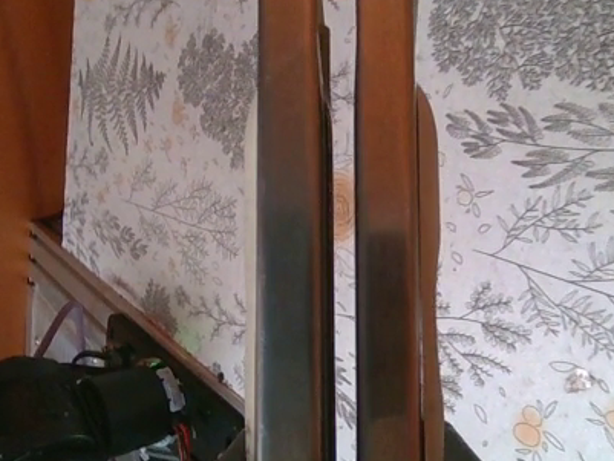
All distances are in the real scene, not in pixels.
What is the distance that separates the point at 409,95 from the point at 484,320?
0.708 feet

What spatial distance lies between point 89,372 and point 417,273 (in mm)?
422

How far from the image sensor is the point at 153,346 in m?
0.497

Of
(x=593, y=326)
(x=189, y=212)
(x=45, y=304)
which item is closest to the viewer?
(x=593, y=326)

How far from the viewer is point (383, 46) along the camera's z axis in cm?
8.3

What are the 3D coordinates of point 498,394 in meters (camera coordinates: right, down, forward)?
(0.090, 0.077, 0.274)

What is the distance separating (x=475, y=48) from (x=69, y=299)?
50.9 centimetres

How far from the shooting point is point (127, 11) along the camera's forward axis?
502mm

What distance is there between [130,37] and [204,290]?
0.221m

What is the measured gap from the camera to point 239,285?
416mm

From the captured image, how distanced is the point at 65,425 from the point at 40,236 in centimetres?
35.3

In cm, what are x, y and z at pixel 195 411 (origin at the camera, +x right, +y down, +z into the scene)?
(-8.4, 13.6, 44.7)

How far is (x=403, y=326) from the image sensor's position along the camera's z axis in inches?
3.03

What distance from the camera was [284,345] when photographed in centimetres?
7.8

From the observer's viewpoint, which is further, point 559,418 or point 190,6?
point 190,6

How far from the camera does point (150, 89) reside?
485 mm

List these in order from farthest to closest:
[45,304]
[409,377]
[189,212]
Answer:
[45,304]
[189,212]
[409,377]

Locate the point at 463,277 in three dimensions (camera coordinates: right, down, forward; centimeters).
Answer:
(7.5, 2.3, 28.4)

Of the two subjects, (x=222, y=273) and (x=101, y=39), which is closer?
(x=222, y=273)

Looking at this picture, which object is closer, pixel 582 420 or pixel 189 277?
pixel 582 420

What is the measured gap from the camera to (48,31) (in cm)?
63.2

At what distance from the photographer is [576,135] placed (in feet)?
0.788

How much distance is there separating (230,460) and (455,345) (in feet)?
0.735
